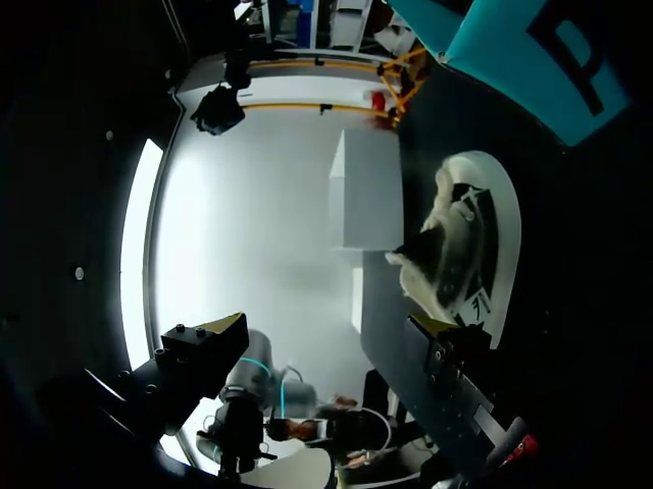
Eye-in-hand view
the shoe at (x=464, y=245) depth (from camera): 170 mm
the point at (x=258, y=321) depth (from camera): 1550 mm
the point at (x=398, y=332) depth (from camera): 464 mm
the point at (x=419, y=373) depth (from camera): 330 mm
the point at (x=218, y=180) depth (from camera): 1687 mm
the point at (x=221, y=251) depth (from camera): 1604 mm
